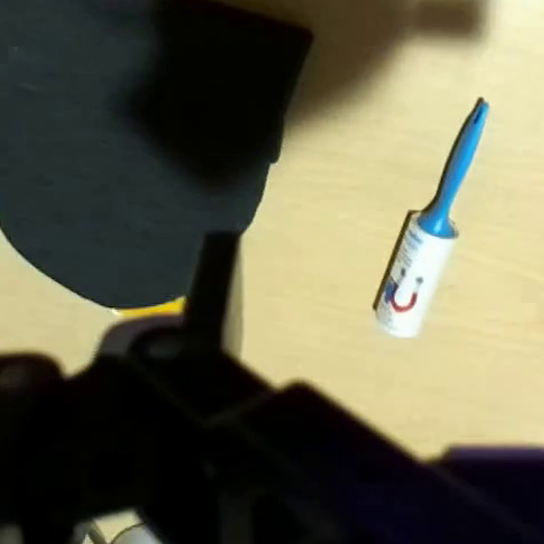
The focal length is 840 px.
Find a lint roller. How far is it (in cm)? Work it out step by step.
Pixel: (426, 241)
Endpoints: (392, 333), (481, 99)
Apparent size = √((481 - 392)² + (333 - 99)²) = 250 px
Real size ≈ 16.1 cm
Distance = focal length · real size / apparent size = 840 · 16.1 / 250 = 54.1 cm
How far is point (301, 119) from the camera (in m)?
0.529
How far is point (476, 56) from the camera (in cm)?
50.3
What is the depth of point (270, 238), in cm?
56.6
